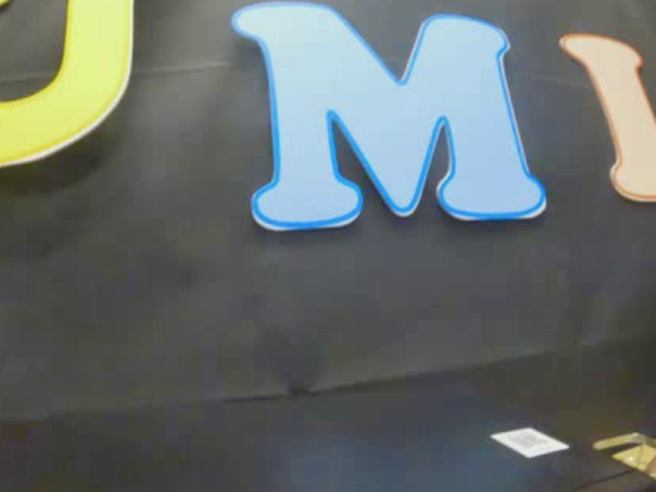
far object pixel (428, 37) vs pixel (174, 472) - Pixel (428, 37).
dist pixel (7, 317) to pixel (563, 57) - 32.7 inches.
measured depth of pixel (292, 74) - 21.3 inches.
distant one of pixel (607, 229), pixel (7, 317) - Pixel (607, 229).
depth at pixel (563, 57) - 26.2 inches.
depth at pixel (57, 191) - 17.8 inches.
